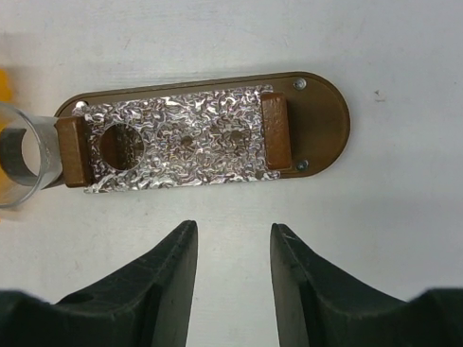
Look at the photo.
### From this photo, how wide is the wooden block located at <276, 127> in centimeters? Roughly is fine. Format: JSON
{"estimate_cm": 2}

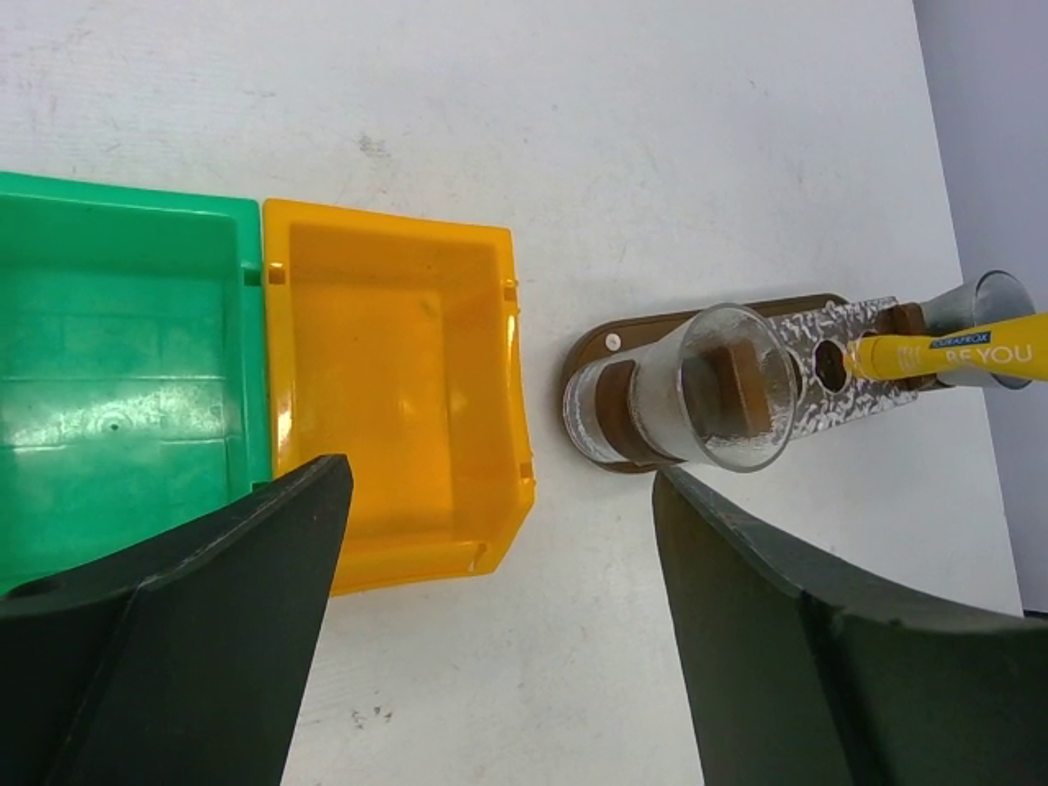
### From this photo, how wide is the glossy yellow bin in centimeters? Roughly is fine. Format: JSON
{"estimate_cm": 12}

